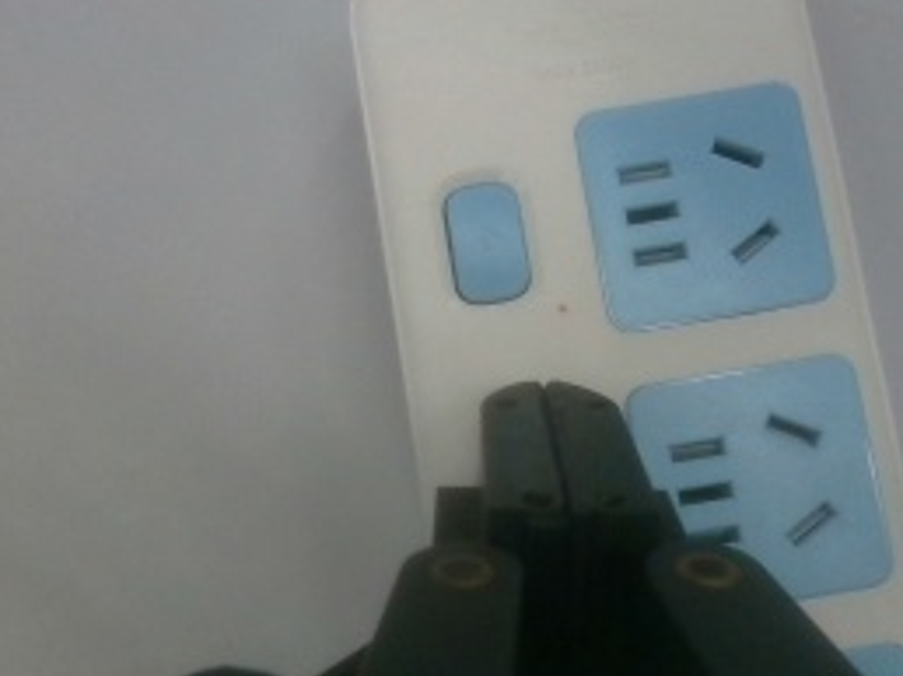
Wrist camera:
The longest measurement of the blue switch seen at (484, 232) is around 2 centimetres.
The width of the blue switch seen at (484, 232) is 1 centimetre.
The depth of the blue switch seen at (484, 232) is 11 centimetres.
